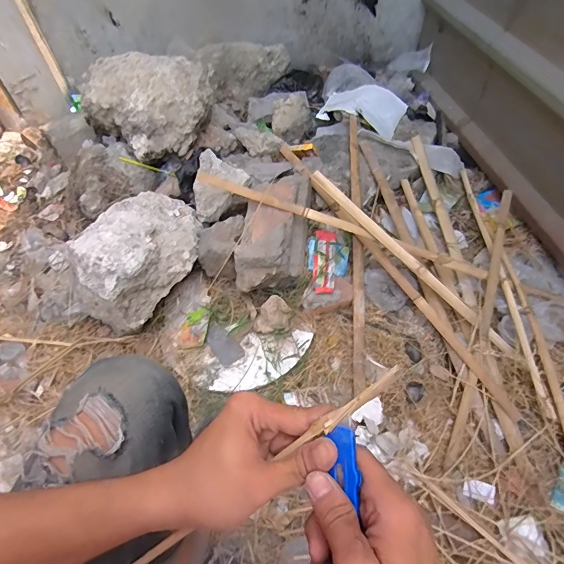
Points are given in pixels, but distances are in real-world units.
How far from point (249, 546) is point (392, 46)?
1.626m

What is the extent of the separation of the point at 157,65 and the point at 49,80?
48.8cm

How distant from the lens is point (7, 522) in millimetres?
278

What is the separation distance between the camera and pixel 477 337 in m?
0.837

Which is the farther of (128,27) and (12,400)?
(128,27)

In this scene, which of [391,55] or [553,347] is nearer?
[553,347]

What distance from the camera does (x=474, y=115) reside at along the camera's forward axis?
1.181 meters

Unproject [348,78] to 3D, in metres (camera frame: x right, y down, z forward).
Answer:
(0.236, -0.721, 1.366)

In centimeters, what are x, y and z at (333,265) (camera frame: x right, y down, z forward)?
(13.2, -4.2, 98.3)

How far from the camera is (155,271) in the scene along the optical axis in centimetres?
86.0

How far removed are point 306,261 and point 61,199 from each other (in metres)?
0.786

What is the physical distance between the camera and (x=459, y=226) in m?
1.075

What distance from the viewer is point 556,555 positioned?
62.5 cm

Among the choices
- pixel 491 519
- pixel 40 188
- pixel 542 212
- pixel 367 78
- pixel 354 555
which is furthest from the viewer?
pixel 367 78

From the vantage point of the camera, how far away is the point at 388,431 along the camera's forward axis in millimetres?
773

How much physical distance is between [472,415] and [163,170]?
3.346ft

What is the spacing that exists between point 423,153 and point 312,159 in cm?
33.7

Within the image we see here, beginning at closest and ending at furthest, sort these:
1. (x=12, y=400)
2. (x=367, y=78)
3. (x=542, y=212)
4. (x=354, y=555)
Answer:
(x=354, y=555)
(x=12, y=400)
(x=542, y=212)
(x=367, y=78)

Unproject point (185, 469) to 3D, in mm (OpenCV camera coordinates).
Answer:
(-68, 132, 272)

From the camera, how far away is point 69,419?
1.114ft

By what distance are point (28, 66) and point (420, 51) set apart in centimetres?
134.3

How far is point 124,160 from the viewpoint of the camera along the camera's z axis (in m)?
1.109

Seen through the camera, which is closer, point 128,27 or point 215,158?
point 215,158
